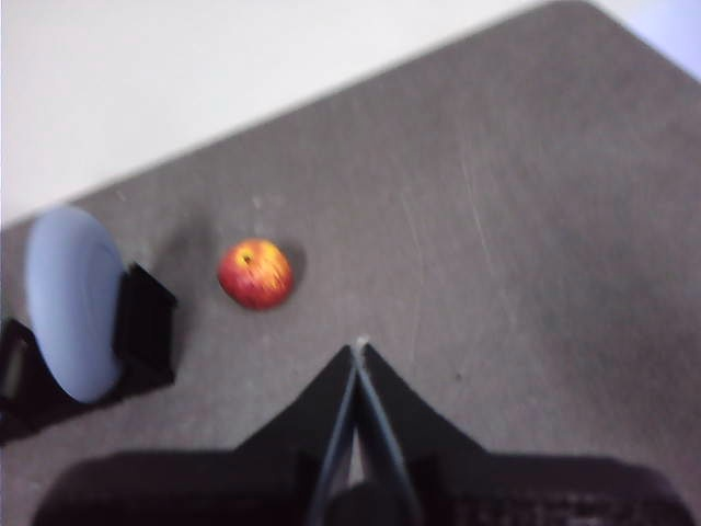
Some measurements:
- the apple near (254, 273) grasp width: 3.1in
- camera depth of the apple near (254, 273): 19.6in
